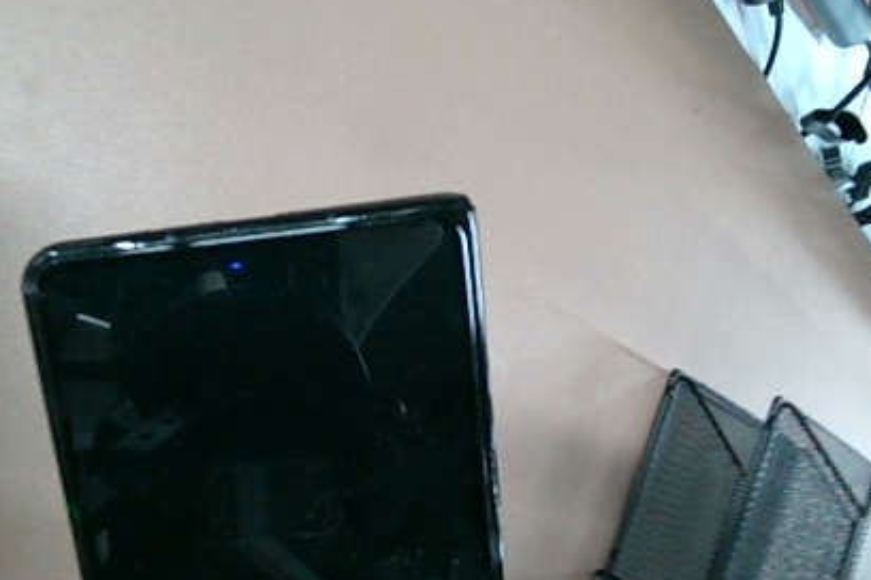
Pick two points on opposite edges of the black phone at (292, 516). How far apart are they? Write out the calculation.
Real size ≈ 6.9 cm
Edges: (72, 535), (498, 499)
Apparent size = √((498 - 72)² + (535 - 499)²) = 428 px
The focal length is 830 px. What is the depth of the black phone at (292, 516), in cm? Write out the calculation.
Depth = focal length × real size / apparent size = 830 × 6.9 / 428 = 13.4 cm
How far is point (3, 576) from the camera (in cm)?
26.2
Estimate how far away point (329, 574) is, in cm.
13.6
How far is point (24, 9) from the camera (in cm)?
23.3
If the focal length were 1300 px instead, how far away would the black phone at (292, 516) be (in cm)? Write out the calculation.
Depth = focal length × real size / apparent size = 1300 × 6.9 / 428 = 21.0 cm
